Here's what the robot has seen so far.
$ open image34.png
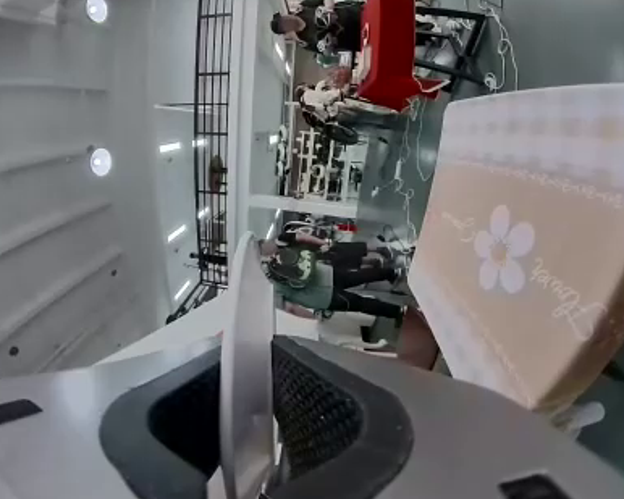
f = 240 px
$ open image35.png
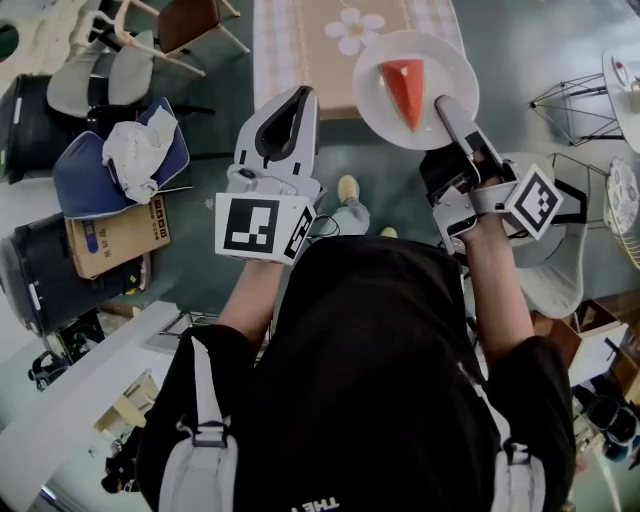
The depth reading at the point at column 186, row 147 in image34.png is 5.7 meters.
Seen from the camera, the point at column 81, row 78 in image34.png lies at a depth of 2.8 meters.
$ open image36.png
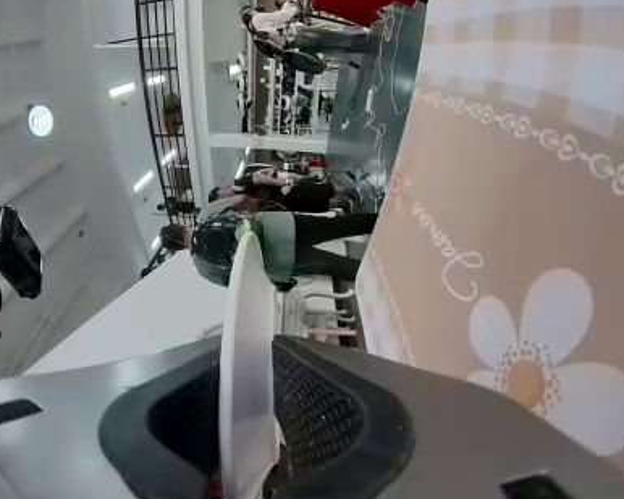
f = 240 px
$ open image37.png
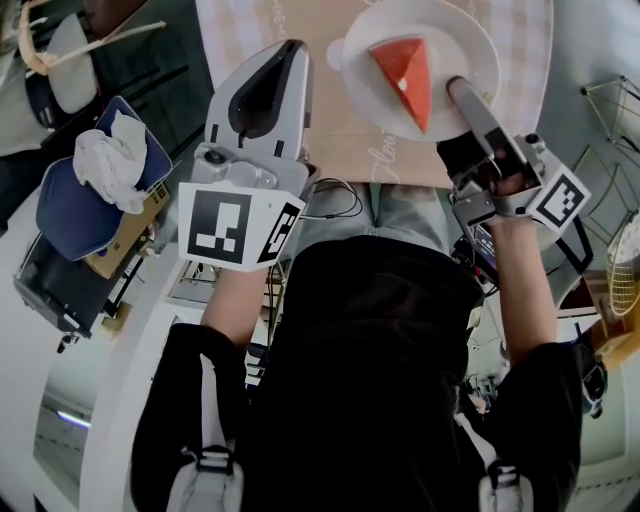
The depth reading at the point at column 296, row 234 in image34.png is 2.9 meters.
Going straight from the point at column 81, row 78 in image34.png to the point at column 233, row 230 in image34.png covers 4.9 meters.
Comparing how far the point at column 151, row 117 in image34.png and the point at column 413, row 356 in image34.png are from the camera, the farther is the point at column 151, row 117 in image34.png.
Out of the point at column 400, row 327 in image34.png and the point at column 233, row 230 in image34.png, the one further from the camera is the point at column 233, row 230 in image34.png.
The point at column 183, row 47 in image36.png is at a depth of 2.9 meters.
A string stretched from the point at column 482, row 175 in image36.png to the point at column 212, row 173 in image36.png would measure 5.2 meters.
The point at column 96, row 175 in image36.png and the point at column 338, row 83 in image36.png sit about 5.9 meters from each other.
